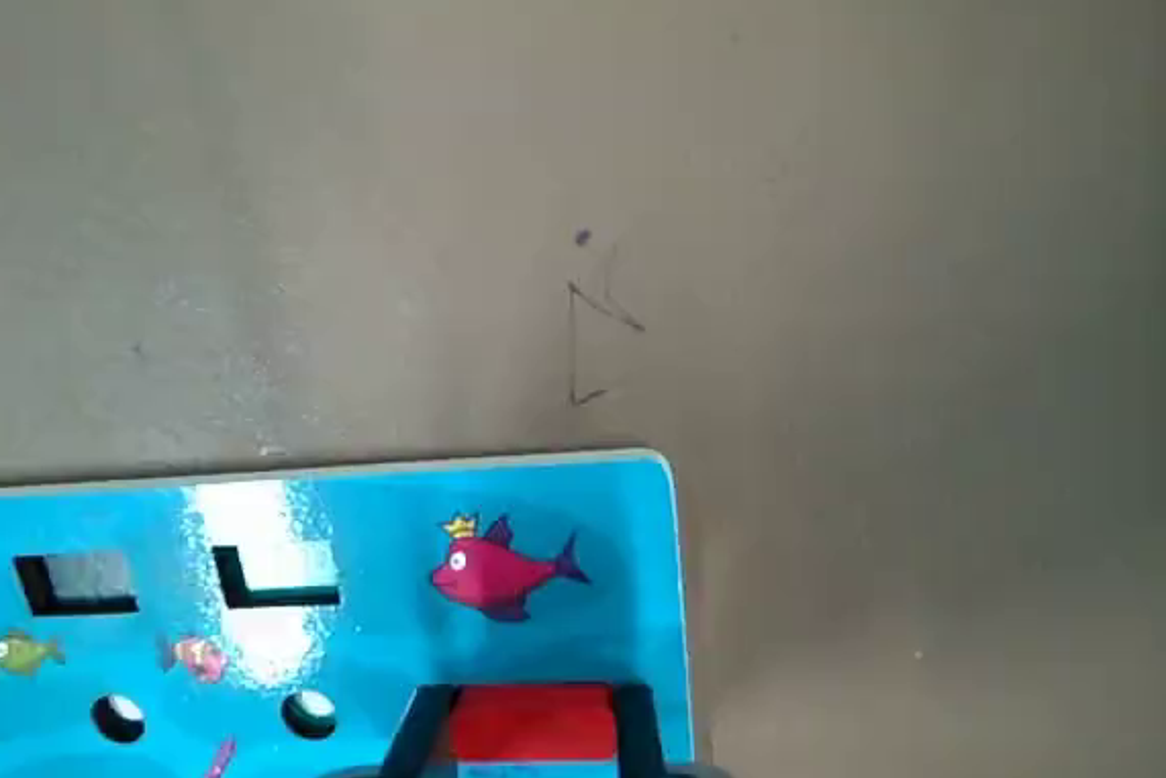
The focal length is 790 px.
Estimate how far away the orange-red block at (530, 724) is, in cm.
15.4
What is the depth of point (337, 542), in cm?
15.7
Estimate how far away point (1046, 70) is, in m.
0.123
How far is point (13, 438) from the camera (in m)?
0.161
